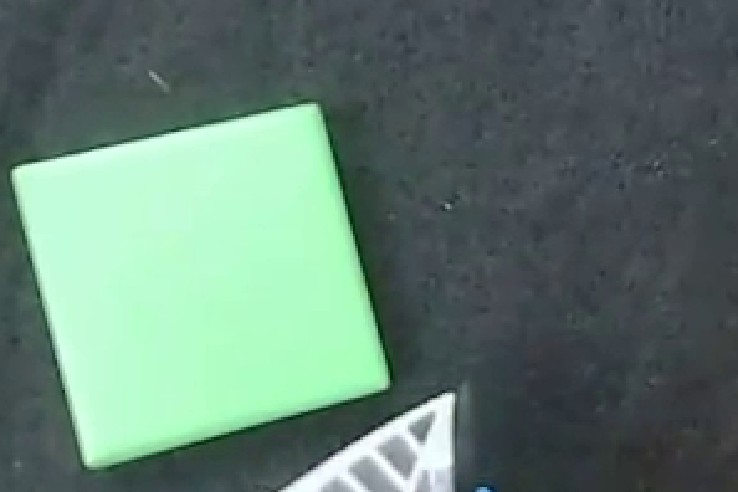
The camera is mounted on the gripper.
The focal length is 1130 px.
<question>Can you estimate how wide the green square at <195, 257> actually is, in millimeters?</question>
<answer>34 mm, roughly.</answer>
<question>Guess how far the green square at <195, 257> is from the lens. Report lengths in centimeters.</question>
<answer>The camera is 13 cm from the green square at <195, 257>.</answer>
